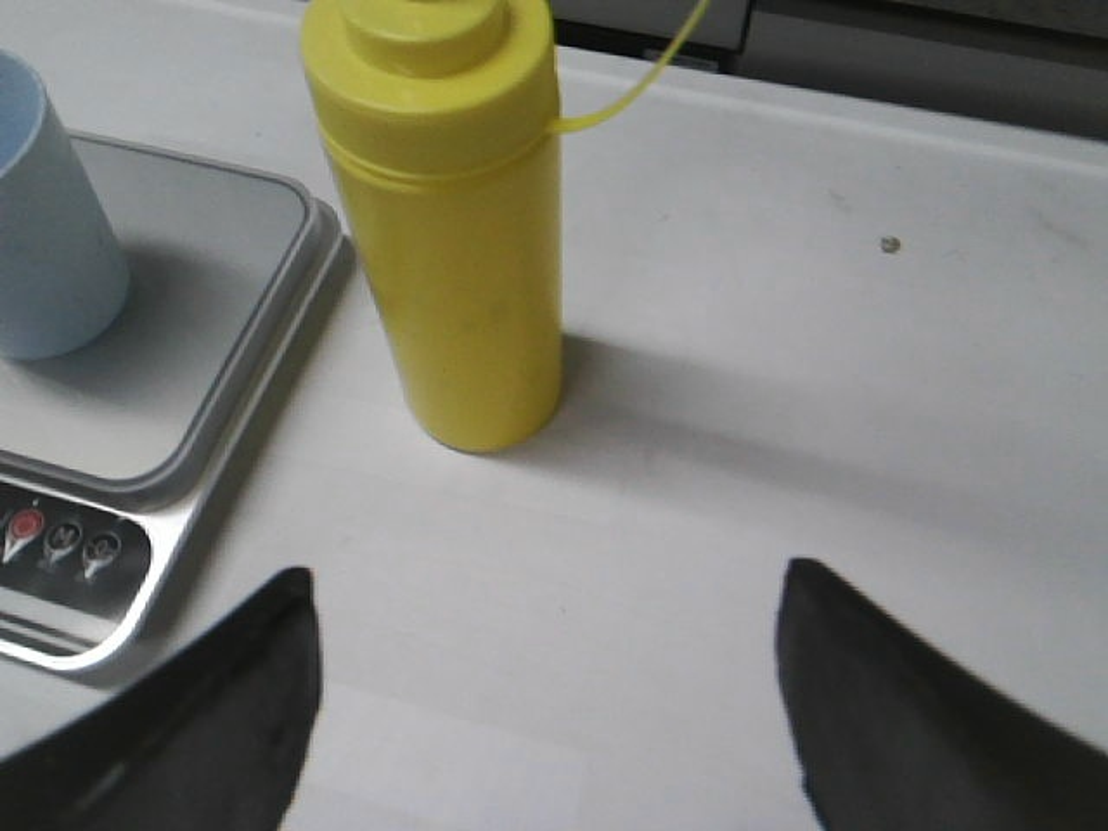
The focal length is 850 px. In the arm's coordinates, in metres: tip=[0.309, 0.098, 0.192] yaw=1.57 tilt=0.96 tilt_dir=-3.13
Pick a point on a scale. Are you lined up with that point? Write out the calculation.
Scale: pixel (125, 428)
Spot straight below the gripper: (581, 825)
Offset right in the image ≈ -0.153 m
Offset up in the image ≈ 0.120 m
Image right, in the arm's axes = (cos(yaw), sin(yaw)) = (cos(1.57), sin(1.57)) = (0.001, 1.000)
Image up, in the arm's axes = (-sin(yaw), cos(yaw)) = (-1.000, 0.001)
Move = offset right × image right + offset up × image up = -0.153 × (0.001, 1.000) + 0.120 × (-1.000, 0.001) = (-0.120, -0.153) m
Goal = tip + move = (0.309, 0.098) + (-0.120, -0.153) = (0.189, -0.055) m
Distance to move = √((-0.120)² + (-0.153)²) = 0.194 m
Lined up (within 0.02 m)? 0.194 ≥ 0.02, so no
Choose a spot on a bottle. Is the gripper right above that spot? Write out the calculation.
Bottle: pixel (433, 90)
Spot straight below the gripper: (581, 825)
Offset right in the image ≈ -0.027 m
Offset up in the image ≈ 0.124 m
Image right, in the arm's axes = (cos(yaw), sin(yaw)) = (cos(1.57), sin(1.57)) = (0.001, 1.000)
Image up, in the arm's axes = (-sin(yaw), cos(yaw)) = (-1.000, 0.001)
Move = offset right × image right + offset up × image up = -0.027 × (0.001, 1.000) + 0.124 × (-1.000, 0.001) = (-0.124, -0.027) m
Goal = tip + move = (0.309, 0.098) + (-0.124, -0.027) = (0.185, 0.071) m
Distance to move = √((-0.124)² + (-0.027)²) = 0.127 m
Lined up (within 0.02 m)? 0.127 ≥ 0.02, so no
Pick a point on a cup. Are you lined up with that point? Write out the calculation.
Cup: pixel (63, 267)
Spot straight below the gripper: (581, 825)
Offset right in the image ≈ -0.160 m
Offset up in the image ≈ 0.151 m
Image right, in the arm's axes = (cos(yaw), sin(yaw)) = (cos(1.57), sin(1.57)) = (0.001, 1.000)
Image up, in the arm's axes = (-sin(yaw), cos(yaw)) = (-1.000, 0.001)
Move = offset right × image right + offset up × image up = -0.160 × (0.001, 1.000) + 0.151 × (-1.000, 0.001) = (-0.151, -0.160) m
Goal = tip + move = (0.309, 0.098) + (-0.151, -0.160) = (0.158, -0.062) m
Distance to move = √((-0.151)² + (-0.160)²) = 0.220 m
Lined up (within 0.02 m)? 0.220 ≥ 0.02, so no
